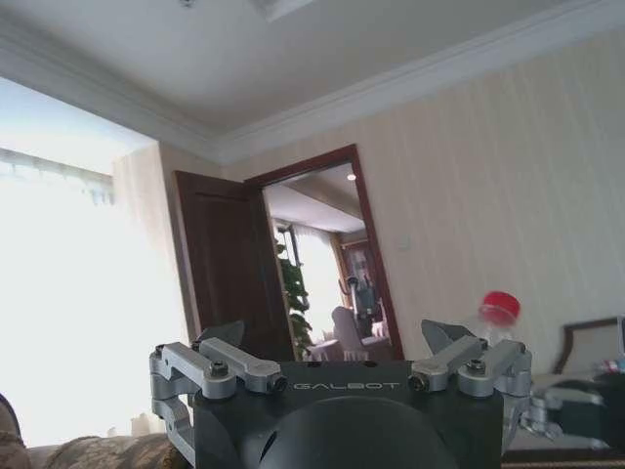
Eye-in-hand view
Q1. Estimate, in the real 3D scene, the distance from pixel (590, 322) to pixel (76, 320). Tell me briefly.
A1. I get 323 centimeters.

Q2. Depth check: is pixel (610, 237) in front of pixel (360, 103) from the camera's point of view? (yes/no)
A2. Yes.

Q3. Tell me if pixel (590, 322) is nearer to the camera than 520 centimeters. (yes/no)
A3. Yes.

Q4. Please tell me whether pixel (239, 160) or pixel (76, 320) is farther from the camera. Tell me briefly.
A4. The farther one is pixel (239, 160).

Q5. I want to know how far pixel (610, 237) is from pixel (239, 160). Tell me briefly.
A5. 253 centimeters

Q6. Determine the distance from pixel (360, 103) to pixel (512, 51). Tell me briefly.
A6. Estimated: 99 centimeters.

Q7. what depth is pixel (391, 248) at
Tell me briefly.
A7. The depth is 263 centimeters.

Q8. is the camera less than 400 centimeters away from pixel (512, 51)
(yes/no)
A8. Yes.

